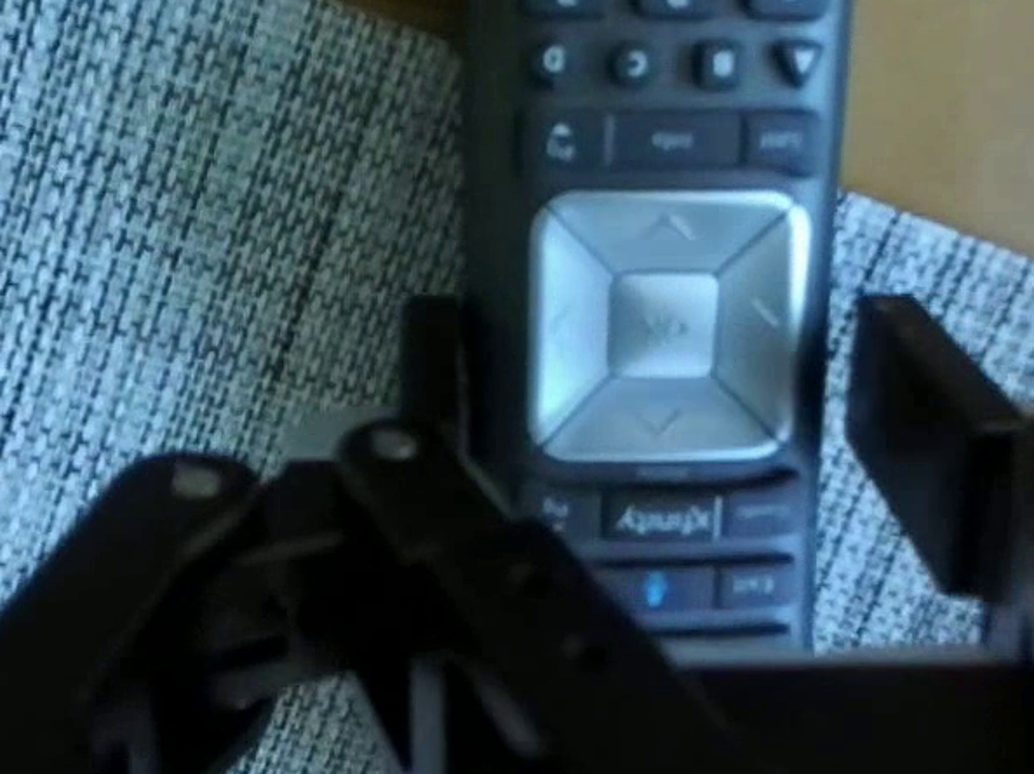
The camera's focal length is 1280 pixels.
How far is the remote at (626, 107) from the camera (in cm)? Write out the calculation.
Actual span ≈ 4.5 cm
Endpoints: (464, 100), (842, 118)
Span in pixels = √((842 − 464)² + (118 − 100)²) = 378 px
Depth = focal length × actual span ÷ span in pixels = 1280 × 4.5 ÷ 378 = 15.2 cm
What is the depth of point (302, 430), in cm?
18.3
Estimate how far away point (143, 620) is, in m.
0.10
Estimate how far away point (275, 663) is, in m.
0.12
